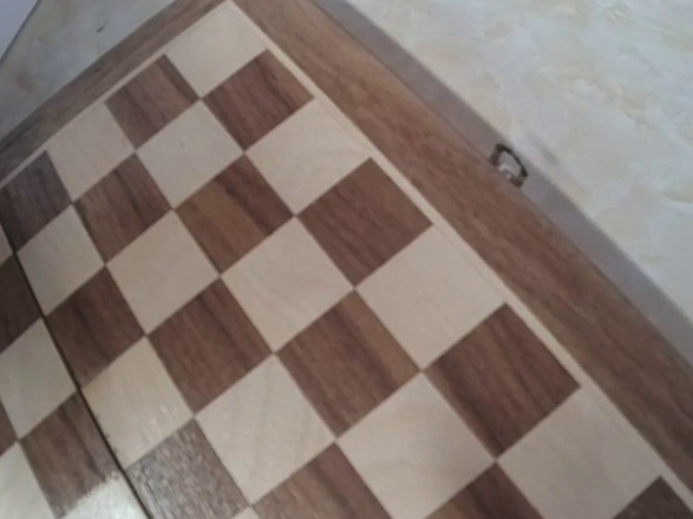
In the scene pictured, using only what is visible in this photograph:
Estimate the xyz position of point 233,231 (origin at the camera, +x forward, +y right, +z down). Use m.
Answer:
(0.186, -0.035, -0.009)

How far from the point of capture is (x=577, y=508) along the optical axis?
0.140 m

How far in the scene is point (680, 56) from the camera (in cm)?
20.0

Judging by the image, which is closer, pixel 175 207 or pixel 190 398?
pixel 190 398

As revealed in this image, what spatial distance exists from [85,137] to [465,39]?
14.9 centimetres

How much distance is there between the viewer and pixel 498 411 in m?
0.153

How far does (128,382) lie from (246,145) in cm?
8.5

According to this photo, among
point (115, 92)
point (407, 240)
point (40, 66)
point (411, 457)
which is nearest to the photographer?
point (411, 457)

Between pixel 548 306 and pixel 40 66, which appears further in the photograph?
pixel 40 66

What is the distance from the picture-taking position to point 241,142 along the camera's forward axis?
19.7 cm

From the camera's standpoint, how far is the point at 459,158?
7.02 inches

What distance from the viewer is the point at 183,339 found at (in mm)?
178

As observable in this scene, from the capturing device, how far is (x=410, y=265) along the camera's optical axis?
0.171m

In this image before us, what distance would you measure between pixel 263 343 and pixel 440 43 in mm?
133

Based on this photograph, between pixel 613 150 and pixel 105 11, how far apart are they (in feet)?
0.788

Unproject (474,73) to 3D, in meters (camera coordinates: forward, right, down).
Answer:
(0.215, 0.047, -0.069)

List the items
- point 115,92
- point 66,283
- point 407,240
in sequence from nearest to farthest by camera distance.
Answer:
point 407,240 → point 66,283 → point 115,92

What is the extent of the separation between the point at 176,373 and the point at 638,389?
0.427 ft

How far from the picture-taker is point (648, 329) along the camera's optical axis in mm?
151

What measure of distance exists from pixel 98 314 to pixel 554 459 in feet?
0.472

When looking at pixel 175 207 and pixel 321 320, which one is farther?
pixel 175 207

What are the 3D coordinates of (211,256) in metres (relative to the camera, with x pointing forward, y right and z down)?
(0.185, -0.042, -0.001)

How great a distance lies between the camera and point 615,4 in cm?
21.3
